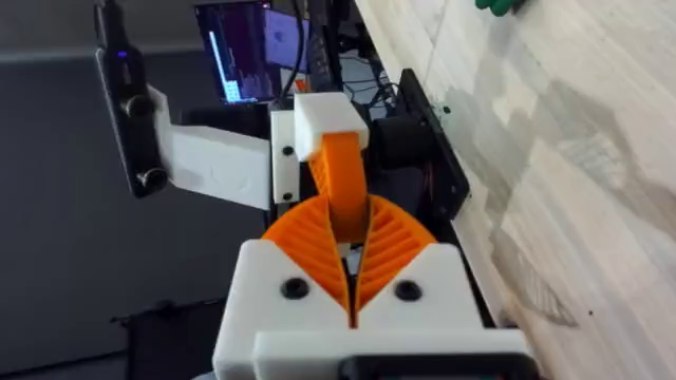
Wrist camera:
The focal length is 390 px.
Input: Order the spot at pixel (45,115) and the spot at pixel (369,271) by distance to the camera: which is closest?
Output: spot at pixel (369,271)
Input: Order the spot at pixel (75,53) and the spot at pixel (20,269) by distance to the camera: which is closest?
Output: spot at pixel (20,269)
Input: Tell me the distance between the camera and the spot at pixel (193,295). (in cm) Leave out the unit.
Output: 217
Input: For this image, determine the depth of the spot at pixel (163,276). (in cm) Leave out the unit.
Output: 222
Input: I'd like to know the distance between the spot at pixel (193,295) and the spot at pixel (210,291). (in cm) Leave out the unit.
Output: 9
